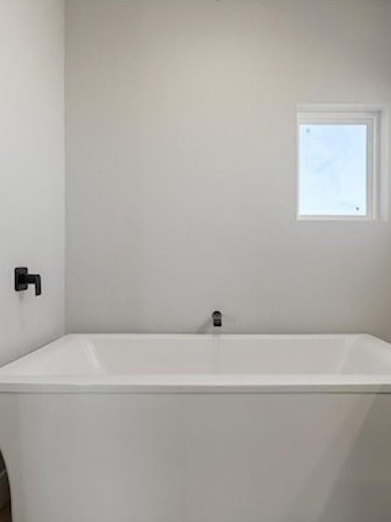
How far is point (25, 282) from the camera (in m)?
2.133
